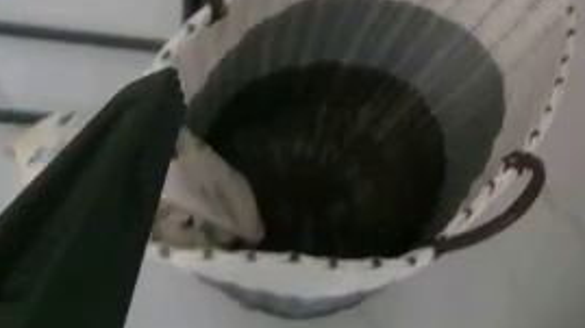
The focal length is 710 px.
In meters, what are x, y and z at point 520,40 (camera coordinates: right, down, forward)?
(0.271, -0.146, 0.799)

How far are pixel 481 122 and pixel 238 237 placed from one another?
13.22 inches

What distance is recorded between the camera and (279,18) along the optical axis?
0.81m

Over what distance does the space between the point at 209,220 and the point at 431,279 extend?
475 millimetres

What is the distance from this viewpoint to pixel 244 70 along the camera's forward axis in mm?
879

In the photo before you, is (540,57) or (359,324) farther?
(359,324)

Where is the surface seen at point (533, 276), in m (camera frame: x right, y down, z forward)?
(0.379, 0.178, 1.082)

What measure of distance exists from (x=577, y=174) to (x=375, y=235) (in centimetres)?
40.6

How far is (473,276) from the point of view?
3.494 feet

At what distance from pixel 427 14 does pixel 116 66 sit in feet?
1.67

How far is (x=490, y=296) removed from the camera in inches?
41.69

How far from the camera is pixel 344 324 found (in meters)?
1.01

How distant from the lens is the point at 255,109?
1016 mm

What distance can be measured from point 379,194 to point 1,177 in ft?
1.73

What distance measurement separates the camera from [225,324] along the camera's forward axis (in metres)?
0.99

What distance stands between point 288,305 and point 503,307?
0.39 metres

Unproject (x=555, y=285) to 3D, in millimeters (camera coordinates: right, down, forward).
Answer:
(415, 192, 1081)

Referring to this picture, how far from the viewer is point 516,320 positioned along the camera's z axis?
1054 mm

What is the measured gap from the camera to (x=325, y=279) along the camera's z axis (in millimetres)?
603
